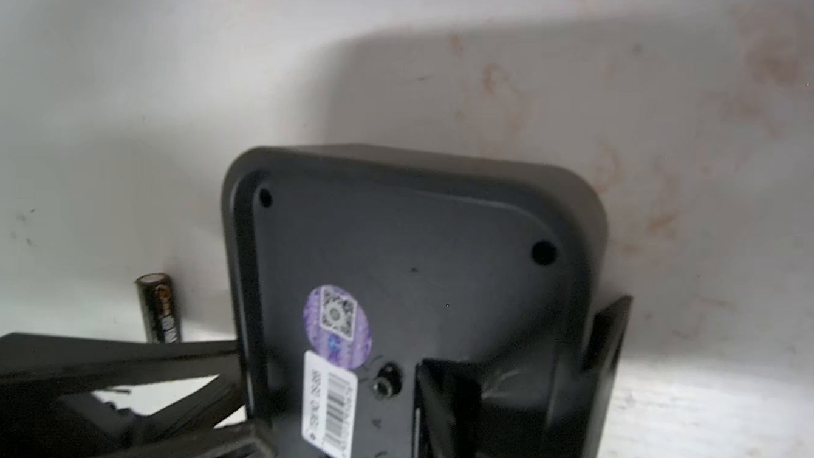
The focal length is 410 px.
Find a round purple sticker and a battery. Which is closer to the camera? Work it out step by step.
Round purple sticker: pixel (333, 314), depth ≈ 10.8 cm
Battery: pixel (154, 284), depth ≈ 19.6 cm
Depths: 10.8 < 19.6
Closer: round purple sticker
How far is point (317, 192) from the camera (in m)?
0.100
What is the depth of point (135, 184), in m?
0.197
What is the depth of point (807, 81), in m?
0.083
